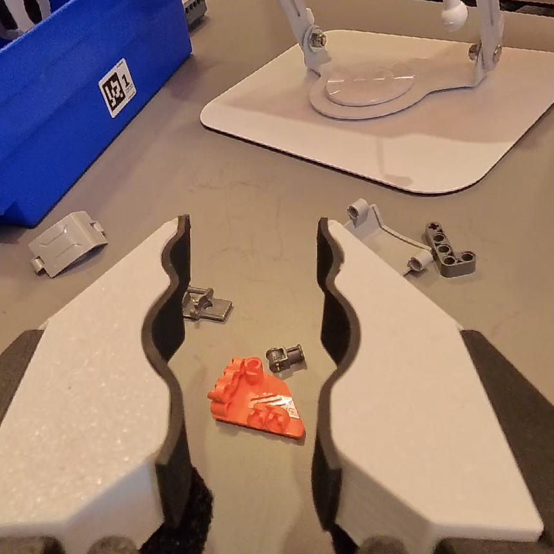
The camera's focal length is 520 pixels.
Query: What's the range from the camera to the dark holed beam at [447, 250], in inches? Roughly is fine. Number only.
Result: 10
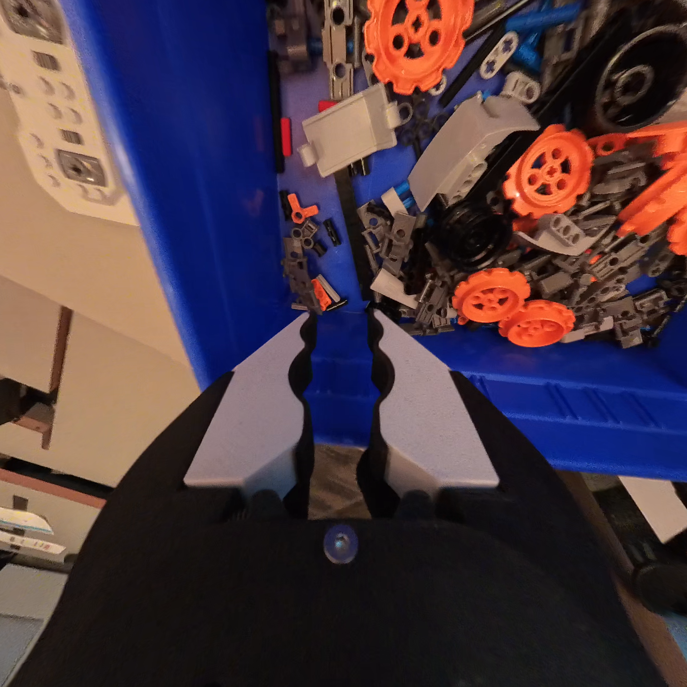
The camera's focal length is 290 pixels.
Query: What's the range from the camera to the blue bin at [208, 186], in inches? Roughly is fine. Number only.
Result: 4
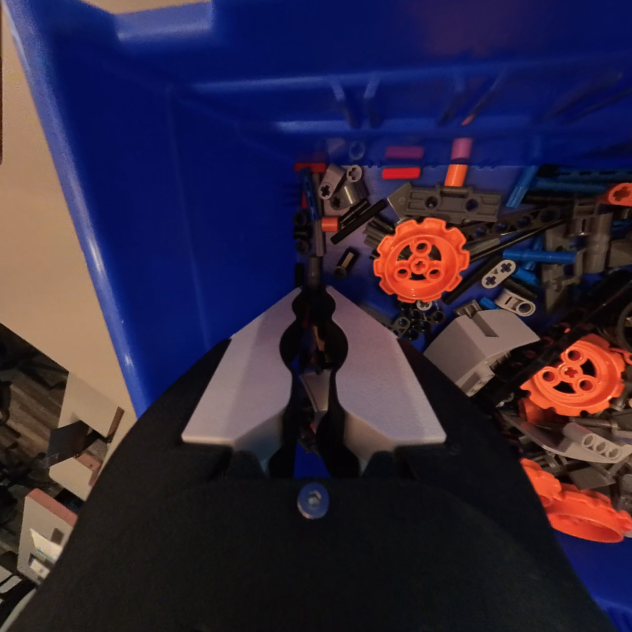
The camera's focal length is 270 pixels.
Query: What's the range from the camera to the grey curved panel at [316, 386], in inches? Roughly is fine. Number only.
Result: 6
